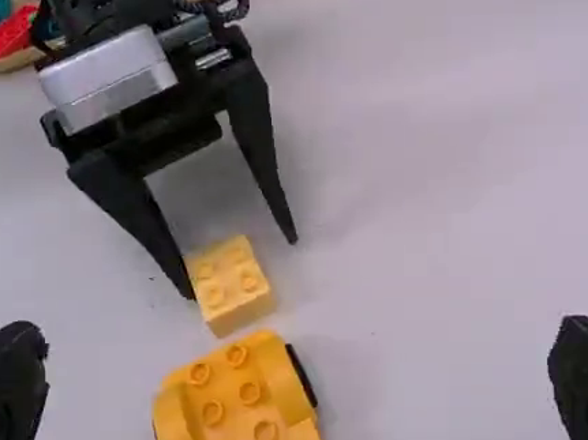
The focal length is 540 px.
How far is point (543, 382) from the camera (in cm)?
21.2
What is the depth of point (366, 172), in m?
0.296
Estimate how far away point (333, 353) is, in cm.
23.4
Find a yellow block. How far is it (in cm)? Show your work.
Location: (231, 284)
Edges: (210, 246), (246, 323)
Apparent size = sqrt((246 - 210)^2 + (323 - 246)^2) = 85 px
Actual size ≈ 4.0 cm
Depth = focal length * actual size / apparent size = 540 * 4.0 / 85 = 25.4 cm
